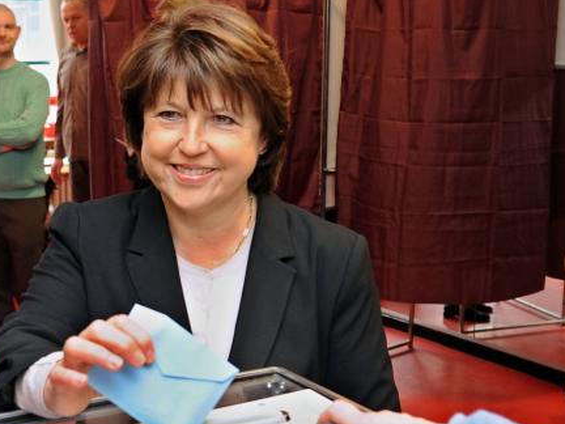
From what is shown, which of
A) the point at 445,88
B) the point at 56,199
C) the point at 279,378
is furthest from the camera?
the point at 56,199

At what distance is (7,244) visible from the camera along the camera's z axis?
4677mm

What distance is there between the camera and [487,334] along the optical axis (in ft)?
17.0

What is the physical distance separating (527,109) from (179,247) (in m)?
2.96

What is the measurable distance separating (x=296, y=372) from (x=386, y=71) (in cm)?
288

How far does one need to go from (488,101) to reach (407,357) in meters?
1.35

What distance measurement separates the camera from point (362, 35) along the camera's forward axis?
4523mm

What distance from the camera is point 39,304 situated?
5.57ft

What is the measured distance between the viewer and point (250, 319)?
5.69ft

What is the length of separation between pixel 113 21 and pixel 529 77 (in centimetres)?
178

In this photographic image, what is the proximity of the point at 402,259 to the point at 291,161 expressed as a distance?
2.27ft

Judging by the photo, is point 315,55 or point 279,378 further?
point 315,55

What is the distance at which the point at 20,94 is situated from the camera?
4677mm

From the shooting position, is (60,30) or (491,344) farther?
(60,30)

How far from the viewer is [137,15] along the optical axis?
15.0 feet

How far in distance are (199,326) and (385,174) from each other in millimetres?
2775

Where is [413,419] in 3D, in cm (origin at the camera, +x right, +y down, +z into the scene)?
(14, 22, 113)

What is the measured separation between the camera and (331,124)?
192 inches

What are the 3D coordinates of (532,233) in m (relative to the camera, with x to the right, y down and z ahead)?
(1.06, 0.09, 4.54)

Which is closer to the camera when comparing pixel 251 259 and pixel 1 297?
pixel 251 259

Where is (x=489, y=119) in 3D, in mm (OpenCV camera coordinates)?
(846, -376, 4393)

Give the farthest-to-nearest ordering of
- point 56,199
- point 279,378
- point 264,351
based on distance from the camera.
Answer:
1. point 56,199
2. point 264,351
3. point 279,378

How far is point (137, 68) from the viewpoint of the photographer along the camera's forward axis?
69.2 inches
